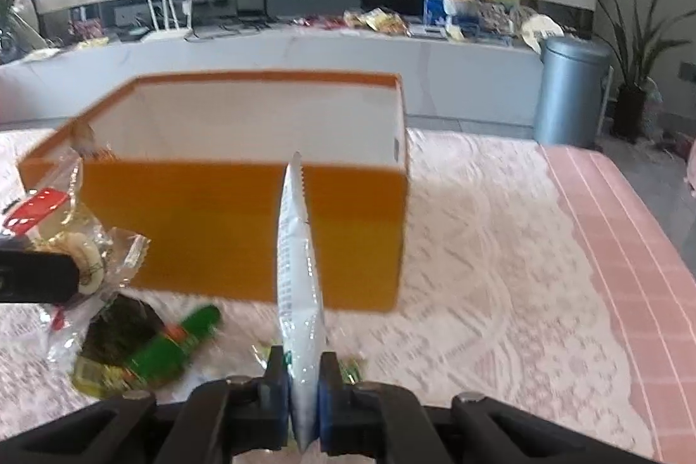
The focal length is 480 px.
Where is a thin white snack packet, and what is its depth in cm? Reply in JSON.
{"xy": [298, 266], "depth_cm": 13.3}
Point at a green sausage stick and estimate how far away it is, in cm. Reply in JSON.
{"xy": [180, 339], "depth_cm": 30.5}
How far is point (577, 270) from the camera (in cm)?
37.7
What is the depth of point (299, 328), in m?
0.124
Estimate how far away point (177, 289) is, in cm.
36.8
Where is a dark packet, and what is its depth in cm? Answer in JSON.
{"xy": [120, 329], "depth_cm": 30.7}
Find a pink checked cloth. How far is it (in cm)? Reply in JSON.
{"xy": [680, 304], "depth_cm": 33.4}
